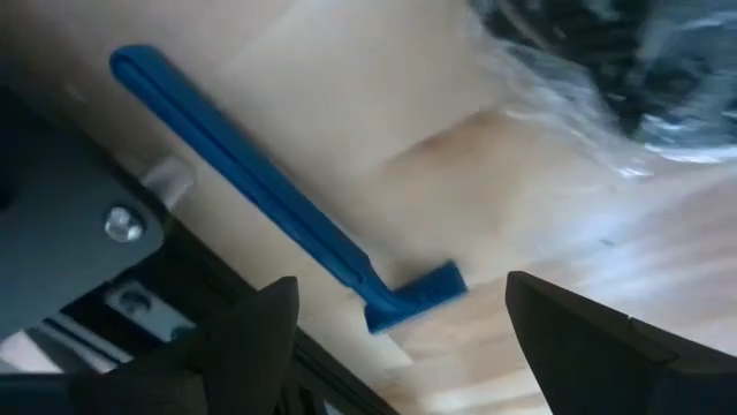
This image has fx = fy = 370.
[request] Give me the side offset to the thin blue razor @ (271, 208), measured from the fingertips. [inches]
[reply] Left: 1.5 in
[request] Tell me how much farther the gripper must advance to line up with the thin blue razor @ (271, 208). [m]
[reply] 0.006 m
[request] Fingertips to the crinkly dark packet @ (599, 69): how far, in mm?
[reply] 70 mm
